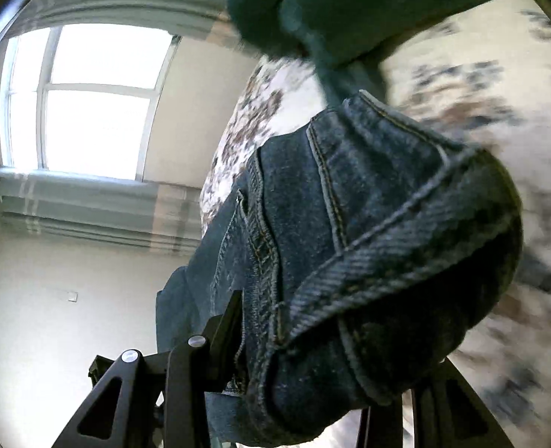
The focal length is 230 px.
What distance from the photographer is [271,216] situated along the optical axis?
0.323 feet

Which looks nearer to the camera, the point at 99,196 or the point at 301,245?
the point at 301,245

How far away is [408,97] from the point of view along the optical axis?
0.727 ft

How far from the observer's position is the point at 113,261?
1804 mm

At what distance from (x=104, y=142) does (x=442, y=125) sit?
1.932 meters

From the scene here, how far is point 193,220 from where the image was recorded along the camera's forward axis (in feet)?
6.106

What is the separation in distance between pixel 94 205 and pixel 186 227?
2.833ft

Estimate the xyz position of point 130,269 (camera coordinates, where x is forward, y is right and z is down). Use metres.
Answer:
(1.867, -1.407, 0.418)

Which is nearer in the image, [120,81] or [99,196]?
[120,81]

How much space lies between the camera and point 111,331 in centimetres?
135.4

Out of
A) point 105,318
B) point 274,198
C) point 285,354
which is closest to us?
point 285,354

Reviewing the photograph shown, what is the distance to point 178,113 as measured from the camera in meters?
1.254

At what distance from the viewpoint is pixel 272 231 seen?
9.5 cm

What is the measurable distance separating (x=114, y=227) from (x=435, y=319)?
84.09 inches

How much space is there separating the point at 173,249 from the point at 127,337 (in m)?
0.941

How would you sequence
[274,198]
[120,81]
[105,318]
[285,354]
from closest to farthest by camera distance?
[285,354], [274,198], [120,81], [105,318]

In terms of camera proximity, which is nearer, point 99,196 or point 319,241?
point 319,241

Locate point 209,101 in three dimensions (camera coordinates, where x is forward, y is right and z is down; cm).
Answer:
(125.5, -41.7, -77.4)

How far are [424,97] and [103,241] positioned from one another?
229.8 centimetres

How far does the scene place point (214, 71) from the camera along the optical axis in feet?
3.663

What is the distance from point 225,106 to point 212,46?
417 millimetres

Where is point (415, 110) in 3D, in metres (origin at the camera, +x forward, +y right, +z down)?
(0.215, 0.167, -0.140)

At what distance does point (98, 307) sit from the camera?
4.653ft
